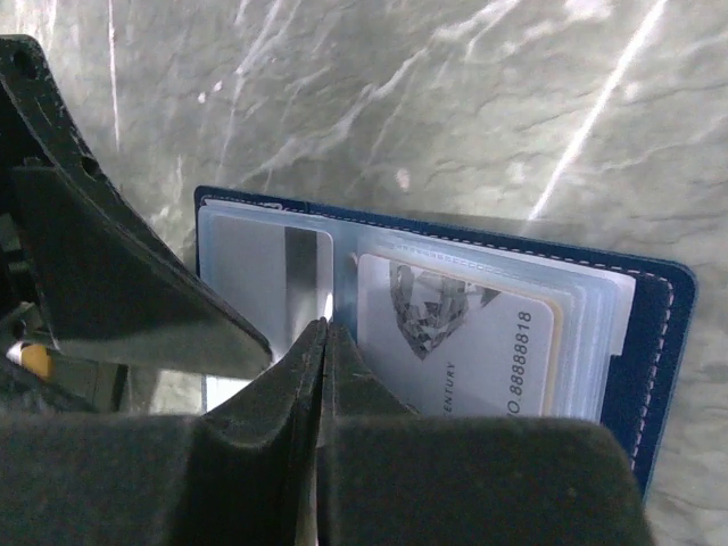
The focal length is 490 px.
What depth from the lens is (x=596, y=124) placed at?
10.0cm

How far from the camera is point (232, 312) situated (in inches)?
5.96

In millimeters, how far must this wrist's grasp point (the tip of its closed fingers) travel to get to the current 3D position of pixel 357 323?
12

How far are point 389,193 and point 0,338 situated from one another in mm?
127

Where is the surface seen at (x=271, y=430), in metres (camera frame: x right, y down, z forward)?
(-0.013, 0.022, 0.068)

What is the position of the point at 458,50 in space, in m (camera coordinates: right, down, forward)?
(0.022, -0.052, 0.115)

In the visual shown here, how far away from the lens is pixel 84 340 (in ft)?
0.513

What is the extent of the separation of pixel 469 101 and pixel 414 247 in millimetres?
38

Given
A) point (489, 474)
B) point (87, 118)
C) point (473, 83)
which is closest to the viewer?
point (489, 474)

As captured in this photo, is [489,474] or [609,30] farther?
[609,30]

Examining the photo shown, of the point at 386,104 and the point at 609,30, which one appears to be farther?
the point at 386,104

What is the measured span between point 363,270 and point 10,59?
0.364 ft

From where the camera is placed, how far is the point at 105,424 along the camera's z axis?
0.033 meters

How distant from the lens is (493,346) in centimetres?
11.5

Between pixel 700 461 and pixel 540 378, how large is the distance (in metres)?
0.033

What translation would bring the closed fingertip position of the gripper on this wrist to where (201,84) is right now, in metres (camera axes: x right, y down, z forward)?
(-0.048, -0.087, 0.029)

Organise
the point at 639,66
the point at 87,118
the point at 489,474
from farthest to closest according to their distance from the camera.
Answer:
the point at 87,118 → the point at 639,66 → the point at 489,474

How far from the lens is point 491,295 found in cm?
11.5

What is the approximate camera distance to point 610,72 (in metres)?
0.096

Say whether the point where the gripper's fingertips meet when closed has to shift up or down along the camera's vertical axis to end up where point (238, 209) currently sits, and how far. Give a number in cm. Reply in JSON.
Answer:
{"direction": "up", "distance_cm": 3.9}

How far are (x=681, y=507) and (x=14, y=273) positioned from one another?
188mm

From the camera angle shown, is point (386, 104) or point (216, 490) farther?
point (386, 104)

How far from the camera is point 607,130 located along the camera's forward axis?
99mm

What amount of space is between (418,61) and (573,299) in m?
0.067

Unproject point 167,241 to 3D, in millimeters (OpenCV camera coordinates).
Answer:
(-86, -14, 213)

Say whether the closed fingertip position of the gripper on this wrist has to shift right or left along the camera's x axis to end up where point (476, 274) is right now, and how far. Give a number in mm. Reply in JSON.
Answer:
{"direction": "right", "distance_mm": 38}

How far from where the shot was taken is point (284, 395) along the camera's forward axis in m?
0.088
